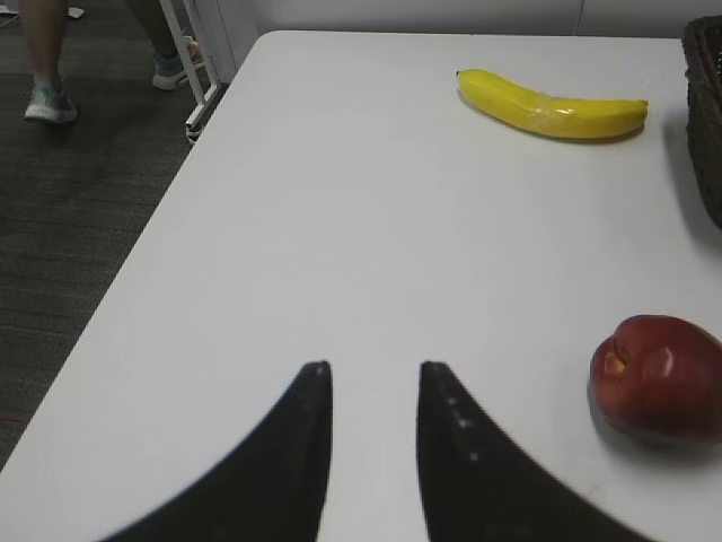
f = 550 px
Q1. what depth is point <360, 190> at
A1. Roughly 46.4cm from the viewpoint.

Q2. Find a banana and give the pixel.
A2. <554, 105>

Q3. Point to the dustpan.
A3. I can't spot any dustpan.

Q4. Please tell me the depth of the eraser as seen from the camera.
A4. I don't see any eraser in this image.

